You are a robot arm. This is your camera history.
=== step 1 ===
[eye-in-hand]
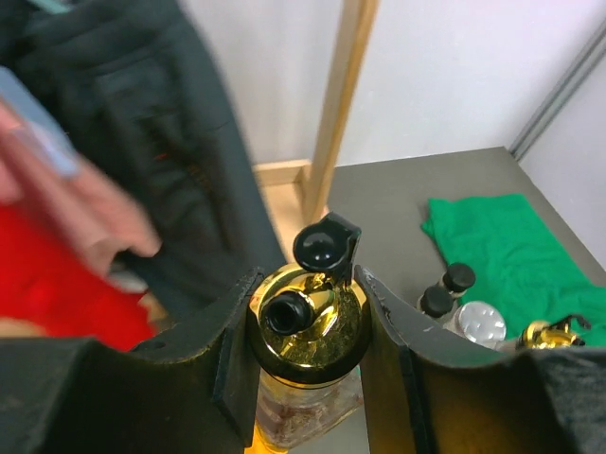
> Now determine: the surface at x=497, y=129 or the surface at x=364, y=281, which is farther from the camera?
the surface at x=497, y=129
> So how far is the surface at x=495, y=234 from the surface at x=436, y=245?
116mm
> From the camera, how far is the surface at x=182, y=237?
383mm
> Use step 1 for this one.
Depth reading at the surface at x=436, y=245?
682mm
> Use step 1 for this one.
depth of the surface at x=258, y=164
686mm
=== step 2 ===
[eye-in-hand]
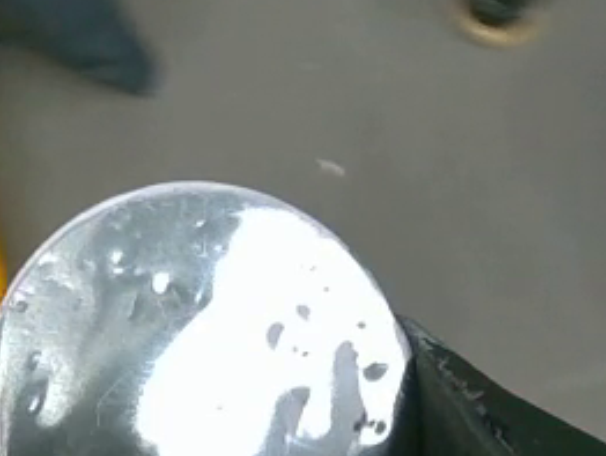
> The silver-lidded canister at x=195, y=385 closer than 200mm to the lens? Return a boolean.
true
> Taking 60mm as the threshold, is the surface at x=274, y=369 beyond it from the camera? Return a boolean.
true
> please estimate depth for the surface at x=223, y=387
115mm
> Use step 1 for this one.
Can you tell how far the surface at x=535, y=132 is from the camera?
822mm
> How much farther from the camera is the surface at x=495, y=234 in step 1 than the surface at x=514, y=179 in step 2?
283mm
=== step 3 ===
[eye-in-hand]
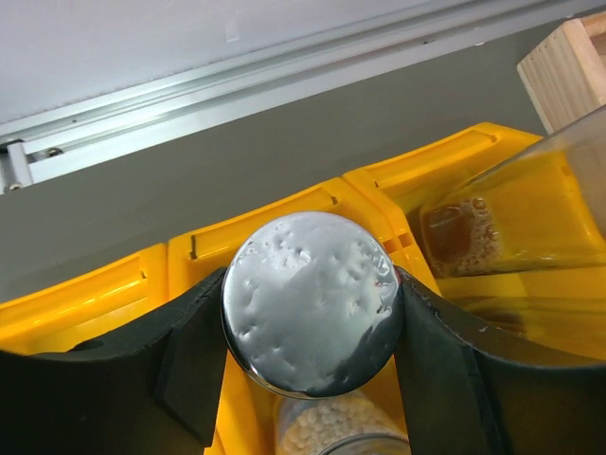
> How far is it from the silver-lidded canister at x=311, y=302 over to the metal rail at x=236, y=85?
258mm
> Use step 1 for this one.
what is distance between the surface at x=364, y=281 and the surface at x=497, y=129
846mm
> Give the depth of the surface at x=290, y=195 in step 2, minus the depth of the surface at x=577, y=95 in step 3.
129mm
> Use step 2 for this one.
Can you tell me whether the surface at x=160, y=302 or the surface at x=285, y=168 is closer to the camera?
the surface at x=160, y=302
